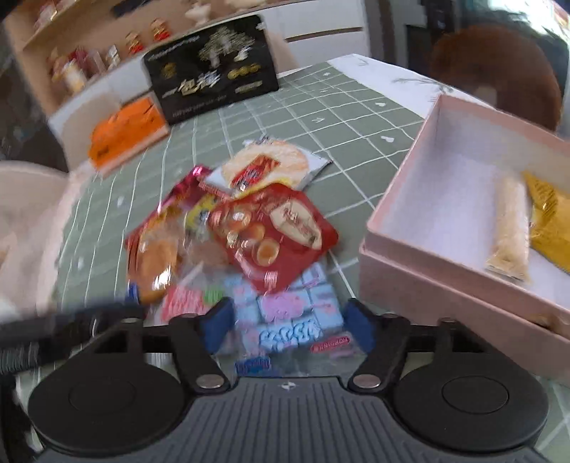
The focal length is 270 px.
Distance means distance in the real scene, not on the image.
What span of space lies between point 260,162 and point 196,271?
0.12 metres

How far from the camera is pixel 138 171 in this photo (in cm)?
35.1

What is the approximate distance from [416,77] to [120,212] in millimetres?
521

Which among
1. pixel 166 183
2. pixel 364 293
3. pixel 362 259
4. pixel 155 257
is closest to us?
pixel 362 259

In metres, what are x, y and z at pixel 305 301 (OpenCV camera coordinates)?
(0.010, 0.034, 0.150)

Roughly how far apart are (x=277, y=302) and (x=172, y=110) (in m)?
0.44

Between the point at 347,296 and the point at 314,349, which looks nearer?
the point at 314,349

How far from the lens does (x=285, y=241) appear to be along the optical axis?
0.555 feet

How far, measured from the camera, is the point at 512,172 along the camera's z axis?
0.18m

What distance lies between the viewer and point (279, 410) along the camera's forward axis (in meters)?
0.05

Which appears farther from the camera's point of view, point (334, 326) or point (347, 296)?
point (347, 296)

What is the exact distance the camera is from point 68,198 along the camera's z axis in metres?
0.39

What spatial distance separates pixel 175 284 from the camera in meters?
0.18

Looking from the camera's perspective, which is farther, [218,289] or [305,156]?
[305,156]

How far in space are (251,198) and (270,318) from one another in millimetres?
90

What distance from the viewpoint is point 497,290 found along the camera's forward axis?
0.275 ft

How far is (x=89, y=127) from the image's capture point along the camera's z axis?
86.7cm

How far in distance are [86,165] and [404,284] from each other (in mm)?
680

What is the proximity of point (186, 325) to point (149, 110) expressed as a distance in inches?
16.78

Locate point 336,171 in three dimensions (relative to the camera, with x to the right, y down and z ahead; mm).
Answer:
(46, -67, 245)

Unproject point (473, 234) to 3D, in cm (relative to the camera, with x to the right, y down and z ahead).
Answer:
(14.2, -0.5, 16.8)

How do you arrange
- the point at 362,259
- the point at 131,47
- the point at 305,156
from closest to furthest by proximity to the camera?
the point at 362,259 < the point at 305,156 < the point at 131,47

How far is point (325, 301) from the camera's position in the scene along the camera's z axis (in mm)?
149
